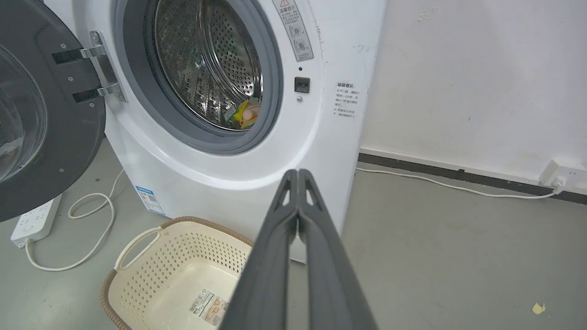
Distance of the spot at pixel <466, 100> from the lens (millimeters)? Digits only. 719
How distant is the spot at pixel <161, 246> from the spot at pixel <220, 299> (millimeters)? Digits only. 191
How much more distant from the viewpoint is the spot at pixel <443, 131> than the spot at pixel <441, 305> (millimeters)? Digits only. 268
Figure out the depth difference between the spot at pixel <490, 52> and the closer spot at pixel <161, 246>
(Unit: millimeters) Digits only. 96
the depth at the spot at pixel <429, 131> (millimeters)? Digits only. 812
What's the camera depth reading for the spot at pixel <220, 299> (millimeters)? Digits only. 539
